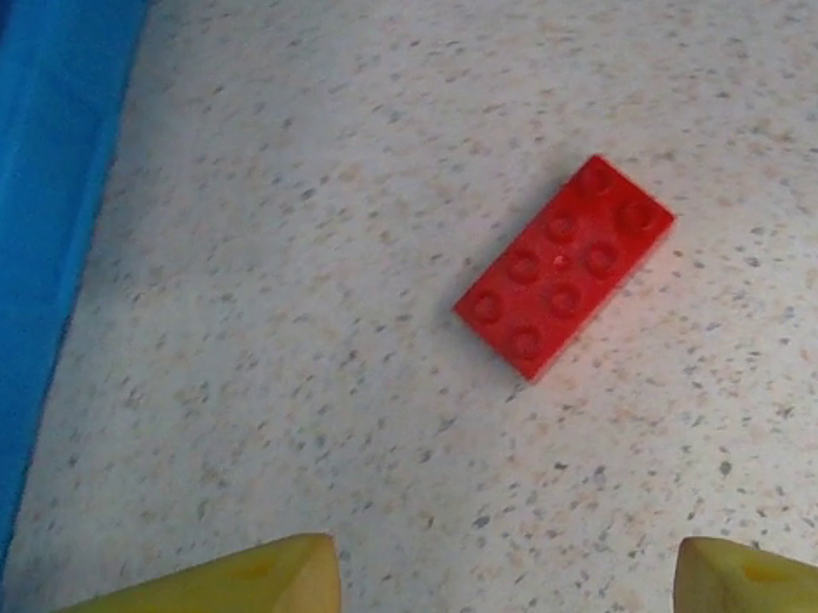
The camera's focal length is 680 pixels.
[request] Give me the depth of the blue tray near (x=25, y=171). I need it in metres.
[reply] about 0.192 metres
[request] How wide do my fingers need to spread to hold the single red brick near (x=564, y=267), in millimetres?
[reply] about 32 millimetres
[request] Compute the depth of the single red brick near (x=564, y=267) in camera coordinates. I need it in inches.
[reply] about 7.7 inches
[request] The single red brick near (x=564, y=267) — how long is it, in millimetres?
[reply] about 63 millimetres
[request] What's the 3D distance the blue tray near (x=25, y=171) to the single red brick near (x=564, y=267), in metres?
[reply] about 0.157 metres
